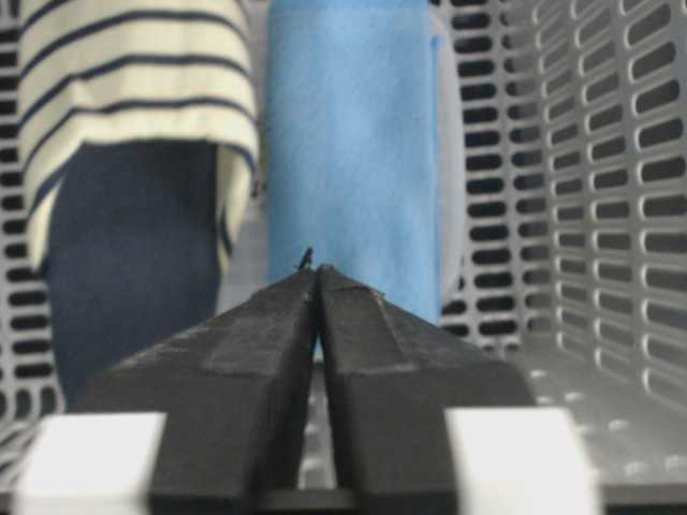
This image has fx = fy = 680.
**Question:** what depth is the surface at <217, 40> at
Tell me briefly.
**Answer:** Depth: 0.295 m.

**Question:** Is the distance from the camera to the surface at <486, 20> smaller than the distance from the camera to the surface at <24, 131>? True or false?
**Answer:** False.

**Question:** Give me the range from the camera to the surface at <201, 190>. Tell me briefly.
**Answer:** About 0.324 m.

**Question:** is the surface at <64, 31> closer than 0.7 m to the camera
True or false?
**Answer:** True.

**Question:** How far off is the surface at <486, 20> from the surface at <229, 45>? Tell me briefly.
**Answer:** That's roughly 0.163 m.

